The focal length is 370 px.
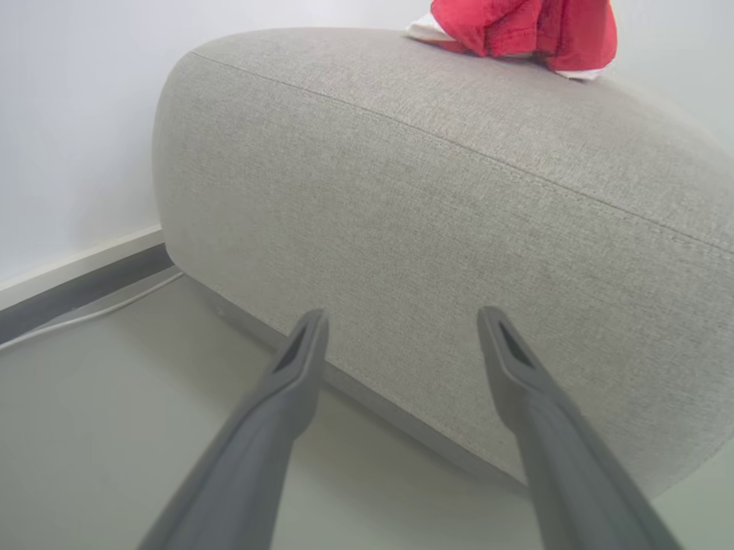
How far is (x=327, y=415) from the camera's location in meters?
0.428

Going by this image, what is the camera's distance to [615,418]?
0.204 meters

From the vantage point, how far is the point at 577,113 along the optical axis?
0.812 ft

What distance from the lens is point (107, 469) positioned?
0.351 meters

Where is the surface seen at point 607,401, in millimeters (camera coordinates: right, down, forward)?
(145, 76, 203)

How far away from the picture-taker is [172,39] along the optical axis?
47.1cm

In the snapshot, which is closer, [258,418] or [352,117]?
[258,418]

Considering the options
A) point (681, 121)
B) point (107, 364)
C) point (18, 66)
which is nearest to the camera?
point (681, 121)

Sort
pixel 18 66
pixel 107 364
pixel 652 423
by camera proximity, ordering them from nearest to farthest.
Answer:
pixel 652 423 → pixel 18 66 → pixel 107 364

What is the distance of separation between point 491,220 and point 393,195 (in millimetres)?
64

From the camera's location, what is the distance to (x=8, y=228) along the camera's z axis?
0.432 meters

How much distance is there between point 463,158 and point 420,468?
0.331 m

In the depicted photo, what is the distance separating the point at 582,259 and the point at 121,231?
57.2 centimetres

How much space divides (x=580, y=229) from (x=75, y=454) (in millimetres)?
465

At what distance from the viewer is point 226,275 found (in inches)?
14.27

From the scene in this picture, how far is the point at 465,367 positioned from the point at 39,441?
0.402m

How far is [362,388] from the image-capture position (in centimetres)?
32.3

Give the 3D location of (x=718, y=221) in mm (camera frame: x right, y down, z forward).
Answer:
(195, -30, 181)

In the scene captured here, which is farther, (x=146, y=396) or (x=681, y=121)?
(x=146, y=396)

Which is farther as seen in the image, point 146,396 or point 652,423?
point 146,396

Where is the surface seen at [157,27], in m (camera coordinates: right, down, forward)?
(-0.240, -0.285, 0.452)

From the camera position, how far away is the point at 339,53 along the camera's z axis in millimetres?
294

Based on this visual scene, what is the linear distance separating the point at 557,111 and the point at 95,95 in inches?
18.86
